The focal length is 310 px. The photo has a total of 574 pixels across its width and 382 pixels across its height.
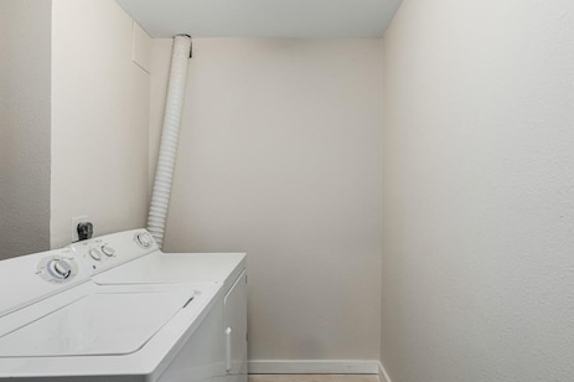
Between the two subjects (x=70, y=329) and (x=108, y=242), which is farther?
(x=108, y=242)

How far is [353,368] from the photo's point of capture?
2178 mm

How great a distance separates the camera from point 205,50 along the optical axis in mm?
2269

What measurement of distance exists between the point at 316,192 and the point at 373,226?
1.58 ft

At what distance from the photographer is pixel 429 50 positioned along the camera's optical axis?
143 centimetres

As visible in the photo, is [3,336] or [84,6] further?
[84,6]

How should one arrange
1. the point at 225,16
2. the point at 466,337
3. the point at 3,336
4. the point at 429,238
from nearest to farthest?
1. the point at 3,336
2. the point at 466,337
3. the point at 429,238
4. the point at 225,16

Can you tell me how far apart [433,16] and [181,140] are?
174cm

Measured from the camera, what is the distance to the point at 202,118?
2256 millimetres

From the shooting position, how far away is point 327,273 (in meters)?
2.21

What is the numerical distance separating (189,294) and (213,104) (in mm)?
1547

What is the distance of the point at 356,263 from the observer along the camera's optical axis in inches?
87.0

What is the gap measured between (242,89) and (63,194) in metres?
1.30

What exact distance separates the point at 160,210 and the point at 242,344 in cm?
104

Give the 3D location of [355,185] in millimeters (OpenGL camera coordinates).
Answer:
(504, 41, -2214)

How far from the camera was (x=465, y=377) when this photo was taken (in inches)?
43.1

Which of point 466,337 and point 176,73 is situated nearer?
point 466,337

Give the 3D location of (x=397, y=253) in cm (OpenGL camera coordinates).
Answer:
(68, -38, -185)

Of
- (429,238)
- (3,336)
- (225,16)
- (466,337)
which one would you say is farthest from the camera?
(225,16)

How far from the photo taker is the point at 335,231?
2.22m

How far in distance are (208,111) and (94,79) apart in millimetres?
739

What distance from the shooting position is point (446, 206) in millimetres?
1239

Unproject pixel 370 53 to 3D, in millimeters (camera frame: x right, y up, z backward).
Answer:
(613, 1000, -2219)
